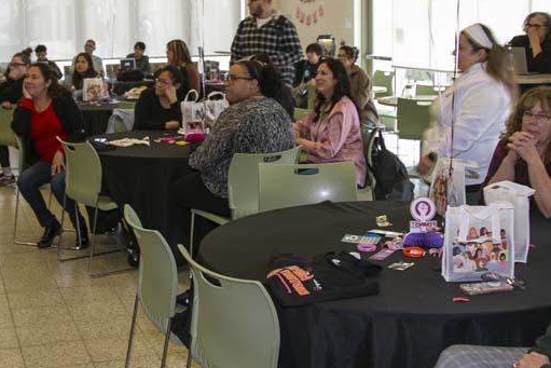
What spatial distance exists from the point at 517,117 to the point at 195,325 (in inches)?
63.3

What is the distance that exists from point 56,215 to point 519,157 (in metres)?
4.48

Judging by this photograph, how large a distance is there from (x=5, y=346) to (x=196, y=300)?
1.86 metres

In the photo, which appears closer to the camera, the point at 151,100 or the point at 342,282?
the point at 342,282

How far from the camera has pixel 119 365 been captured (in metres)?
4.30

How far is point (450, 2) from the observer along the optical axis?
11.2 metres

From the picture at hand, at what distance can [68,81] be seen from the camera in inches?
508

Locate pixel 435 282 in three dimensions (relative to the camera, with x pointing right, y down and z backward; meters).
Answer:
(0.50, 0.31, -3.01)

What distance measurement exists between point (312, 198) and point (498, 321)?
1.92 m

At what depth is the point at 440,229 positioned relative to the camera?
354 centimetres

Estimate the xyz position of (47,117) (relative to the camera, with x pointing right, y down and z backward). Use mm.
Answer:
(-1577, -462, -6334)

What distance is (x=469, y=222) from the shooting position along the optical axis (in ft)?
9.74

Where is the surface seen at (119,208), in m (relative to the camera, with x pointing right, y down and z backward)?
(-0.98, 0.16, -5.81)

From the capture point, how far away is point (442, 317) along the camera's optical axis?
2723 millimetres

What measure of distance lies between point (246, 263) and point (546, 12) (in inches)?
254

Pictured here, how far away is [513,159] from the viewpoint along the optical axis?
3.81 metres

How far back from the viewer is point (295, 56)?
804cm

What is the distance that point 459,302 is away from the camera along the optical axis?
2808 millimetres

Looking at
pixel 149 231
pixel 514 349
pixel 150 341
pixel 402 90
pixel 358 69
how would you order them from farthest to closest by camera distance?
pixel 402 90
pixel 358 69
pixel 150 341
pixel 149 231
pixel 514 349

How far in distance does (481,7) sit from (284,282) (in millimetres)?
8149

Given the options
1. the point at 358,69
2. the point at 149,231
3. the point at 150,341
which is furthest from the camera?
the point at 358,69

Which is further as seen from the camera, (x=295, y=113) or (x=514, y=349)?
(x=295, y=113)

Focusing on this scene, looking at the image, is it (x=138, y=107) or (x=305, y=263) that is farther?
(x=138, y=107)
